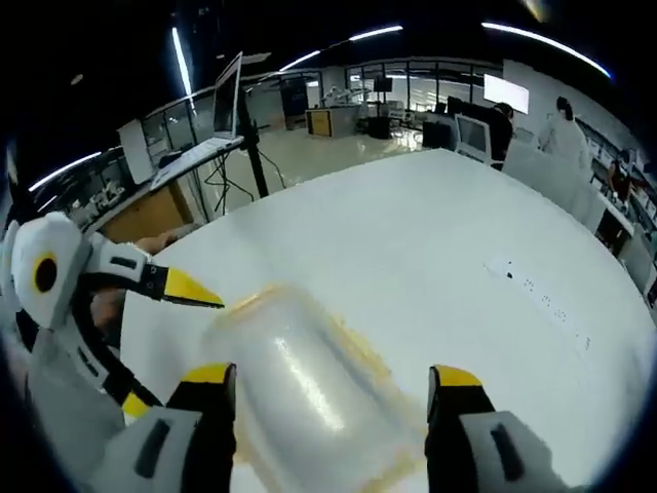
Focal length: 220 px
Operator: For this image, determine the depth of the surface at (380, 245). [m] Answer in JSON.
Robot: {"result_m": 0.32}
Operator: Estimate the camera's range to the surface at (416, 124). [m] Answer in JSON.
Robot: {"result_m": 3.64}
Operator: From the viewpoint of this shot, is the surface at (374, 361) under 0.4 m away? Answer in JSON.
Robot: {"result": true}
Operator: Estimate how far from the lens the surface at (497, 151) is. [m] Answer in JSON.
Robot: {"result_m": 1.32}
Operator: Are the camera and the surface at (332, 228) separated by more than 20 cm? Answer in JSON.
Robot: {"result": true}
